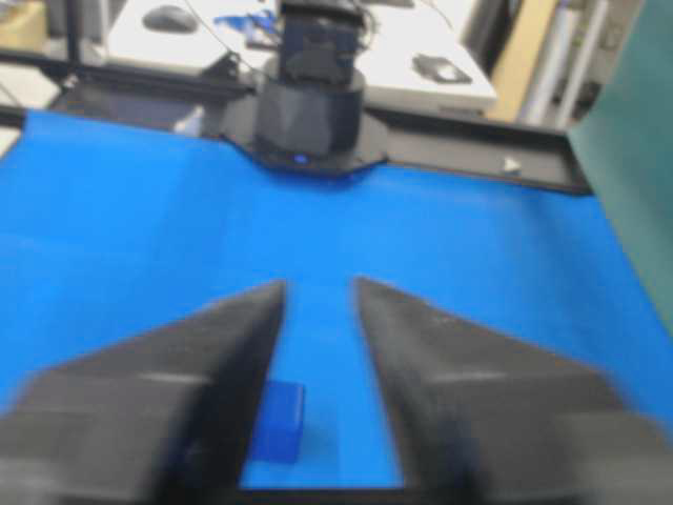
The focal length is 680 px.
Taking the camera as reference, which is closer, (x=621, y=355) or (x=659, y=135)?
(x=621, y=355)

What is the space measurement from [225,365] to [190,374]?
0.01 meters

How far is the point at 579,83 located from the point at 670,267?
197.1 centimetres

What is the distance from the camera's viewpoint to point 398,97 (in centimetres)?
115.2

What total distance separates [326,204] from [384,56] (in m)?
0.62

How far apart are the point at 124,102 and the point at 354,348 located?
0.80 meters

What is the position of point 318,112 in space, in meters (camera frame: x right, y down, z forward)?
(-0.014, -0.163, 0.749)

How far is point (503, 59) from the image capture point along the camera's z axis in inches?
105.76

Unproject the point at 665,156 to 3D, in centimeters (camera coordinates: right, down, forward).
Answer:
(35.1, -11.0, 71.6)

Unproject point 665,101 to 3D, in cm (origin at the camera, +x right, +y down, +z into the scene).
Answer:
(36.4, -17.4, 74.3)

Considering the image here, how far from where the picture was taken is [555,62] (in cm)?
267.9

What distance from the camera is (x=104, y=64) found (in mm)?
900

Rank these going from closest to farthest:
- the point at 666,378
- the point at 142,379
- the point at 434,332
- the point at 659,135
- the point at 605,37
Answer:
the point at 142,379
the point at 434,332
the point at 666,378
the point at 659,135
the point at 605,37

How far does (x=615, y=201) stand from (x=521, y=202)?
10.8 centimetres

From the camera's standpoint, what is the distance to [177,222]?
65.5 cm

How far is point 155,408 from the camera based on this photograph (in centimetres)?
7.0

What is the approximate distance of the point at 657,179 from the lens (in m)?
0.72

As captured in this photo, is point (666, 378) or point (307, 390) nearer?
point (307, 390)

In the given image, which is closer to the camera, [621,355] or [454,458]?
[454,458]

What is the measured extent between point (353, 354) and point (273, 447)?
49 mm

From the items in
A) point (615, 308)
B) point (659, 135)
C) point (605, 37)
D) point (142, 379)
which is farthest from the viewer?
point (605, 37)

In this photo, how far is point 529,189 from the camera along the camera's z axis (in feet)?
2.71

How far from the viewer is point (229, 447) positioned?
0.256 ft
